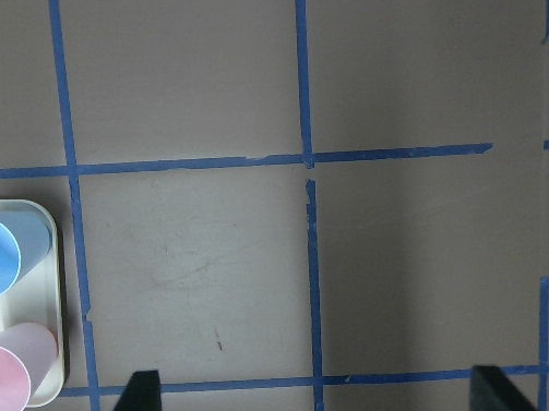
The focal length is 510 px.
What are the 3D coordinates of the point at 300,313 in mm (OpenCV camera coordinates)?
(28, 114, 536)

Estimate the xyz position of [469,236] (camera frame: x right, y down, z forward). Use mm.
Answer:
(202, 32, 524)

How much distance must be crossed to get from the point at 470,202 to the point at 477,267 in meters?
0.070

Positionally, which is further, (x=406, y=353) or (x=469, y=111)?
(x=406, y=353)

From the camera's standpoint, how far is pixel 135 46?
49.6 cm

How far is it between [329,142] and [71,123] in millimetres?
260

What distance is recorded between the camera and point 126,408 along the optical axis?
12.4 cm

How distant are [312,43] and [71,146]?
0.263 metres

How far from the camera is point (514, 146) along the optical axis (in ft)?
1.674

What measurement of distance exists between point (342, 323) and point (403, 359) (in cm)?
7.7

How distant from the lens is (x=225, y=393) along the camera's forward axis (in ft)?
1.800

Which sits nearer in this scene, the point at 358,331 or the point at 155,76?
the point at 155,76

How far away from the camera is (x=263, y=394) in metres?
0.549

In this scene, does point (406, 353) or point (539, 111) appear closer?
point (539, 111)

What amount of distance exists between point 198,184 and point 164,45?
0.142 m

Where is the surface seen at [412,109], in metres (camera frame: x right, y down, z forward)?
(0.137, -0.096, 0.505)

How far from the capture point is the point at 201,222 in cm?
52.2

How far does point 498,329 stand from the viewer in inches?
21.21

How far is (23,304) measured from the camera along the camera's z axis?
531 millimetres

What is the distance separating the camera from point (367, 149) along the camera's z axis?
1.676 ft

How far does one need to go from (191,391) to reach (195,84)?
325mm
